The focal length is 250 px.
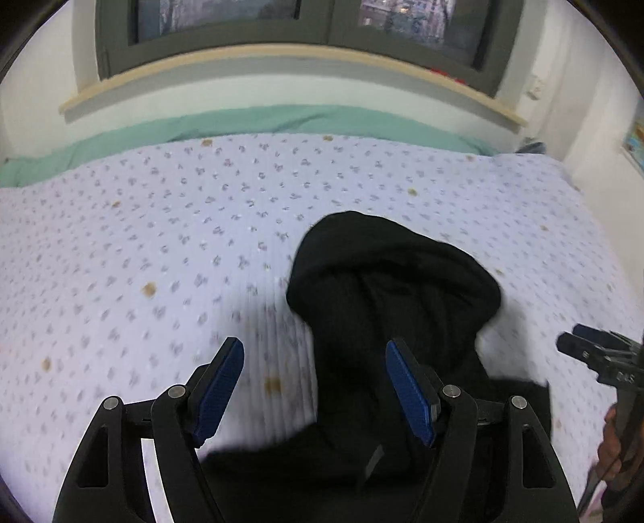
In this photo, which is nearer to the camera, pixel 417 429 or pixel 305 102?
pixel 417 429

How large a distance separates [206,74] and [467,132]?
0.68 m

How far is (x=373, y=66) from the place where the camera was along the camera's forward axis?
38.5cm

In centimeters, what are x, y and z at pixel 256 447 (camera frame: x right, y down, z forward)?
(-5.3, 15.2, 17.5)

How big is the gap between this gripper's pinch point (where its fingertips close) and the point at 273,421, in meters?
0.12

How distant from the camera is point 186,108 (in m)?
0.39

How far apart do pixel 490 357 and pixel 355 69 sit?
577mm

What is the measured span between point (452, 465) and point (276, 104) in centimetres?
57.6

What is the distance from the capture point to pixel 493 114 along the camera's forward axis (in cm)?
46.6

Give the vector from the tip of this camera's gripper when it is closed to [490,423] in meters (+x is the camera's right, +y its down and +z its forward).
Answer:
(0.055, 0.013, -0.077)

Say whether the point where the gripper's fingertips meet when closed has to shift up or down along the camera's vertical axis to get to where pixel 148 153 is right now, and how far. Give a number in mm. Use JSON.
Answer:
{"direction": "up", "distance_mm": 247}

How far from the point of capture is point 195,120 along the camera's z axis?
0.40 m

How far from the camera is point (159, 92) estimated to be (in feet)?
1.13

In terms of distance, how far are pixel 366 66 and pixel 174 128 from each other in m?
0.43

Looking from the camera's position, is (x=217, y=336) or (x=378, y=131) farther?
(x=378, y=131)

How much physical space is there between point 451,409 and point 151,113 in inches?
25.59

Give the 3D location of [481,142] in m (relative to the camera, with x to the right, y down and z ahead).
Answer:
(0.490, -0.390, 0.541)

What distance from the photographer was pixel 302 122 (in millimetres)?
442

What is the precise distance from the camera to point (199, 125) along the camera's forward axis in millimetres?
398

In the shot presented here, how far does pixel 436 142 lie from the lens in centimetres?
49.4

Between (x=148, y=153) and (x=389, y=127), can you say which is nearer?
(x=148, y=153)

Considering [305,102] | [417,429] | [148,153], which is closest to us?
[417,429]

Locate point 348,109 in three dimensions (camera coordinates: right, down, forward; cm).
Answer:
(7.0, -36.7, 46.3)

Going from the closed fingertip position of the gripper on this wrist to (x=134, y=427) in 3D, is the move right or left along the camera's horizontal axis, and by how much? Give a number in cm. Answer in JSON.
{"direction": "left", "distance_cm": 5.9}

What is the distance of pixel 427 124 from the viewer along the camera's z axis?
506 mm

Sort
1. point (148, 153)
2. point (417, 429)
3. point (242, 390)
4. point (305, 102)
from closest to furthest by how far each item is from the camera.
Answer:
1. point (417, 429)
2. point (242, 390)
3. point (148, 153)
4. point (305, 102)

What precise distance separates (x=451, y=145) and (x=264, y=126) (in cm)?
45.6
